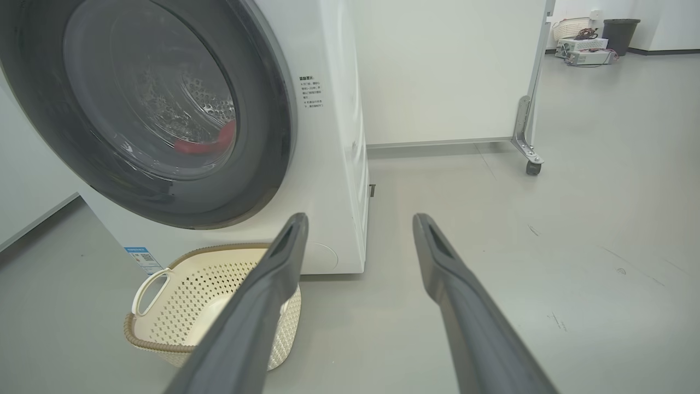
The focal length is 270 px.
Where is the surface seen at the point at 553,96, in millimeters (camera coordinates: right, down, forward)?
(1110, -537, 1423)

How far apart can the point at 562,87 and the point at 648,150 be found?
0.801m

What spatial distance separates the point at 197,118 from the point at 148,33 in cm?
14.9

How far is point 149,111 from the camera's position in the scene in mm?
487

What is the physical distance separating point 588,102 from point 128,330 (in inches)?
75.79

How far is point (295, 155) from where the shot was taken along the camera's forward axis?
16.89 inches

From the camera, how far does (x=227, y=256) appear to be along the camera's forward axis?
56.1cm

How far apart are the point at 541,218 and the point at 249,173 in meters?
0.734

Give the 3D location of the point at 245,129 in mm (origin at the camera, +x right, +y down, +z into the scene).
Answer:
(-147, -94, 383)

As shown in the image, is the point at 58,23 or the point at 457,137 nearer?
the point at 58,23

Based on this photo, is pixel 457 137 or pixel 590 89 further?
pixel 590 89

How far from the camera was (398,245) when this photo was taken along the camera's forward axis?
0.682 m

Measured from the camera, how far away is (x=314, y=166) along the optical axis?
0.438m

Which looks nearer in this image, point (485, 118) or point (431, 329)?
point (431, 329)

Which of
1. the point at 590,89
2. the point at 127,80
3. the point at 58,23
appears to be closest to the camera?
the point at 58,23

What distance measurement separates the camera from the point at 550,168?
884 mm

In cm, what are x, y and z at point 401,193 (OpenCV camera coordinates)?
(17.1, -0.6, 87.0)

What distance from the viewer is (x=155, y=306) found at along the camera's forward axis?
474mm

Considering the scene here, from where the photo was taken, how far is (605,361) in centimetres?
41.3

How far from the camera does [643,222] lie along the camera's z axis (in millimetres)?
640

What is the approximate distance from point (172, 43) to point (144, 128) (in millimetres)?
198

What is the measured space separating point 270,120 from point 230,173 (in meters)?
0.128

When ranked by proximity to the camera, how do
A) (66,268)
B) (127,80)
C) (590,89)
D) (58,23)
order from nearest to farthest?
(58,23) < (127,80) < (66,268) < (590,89)
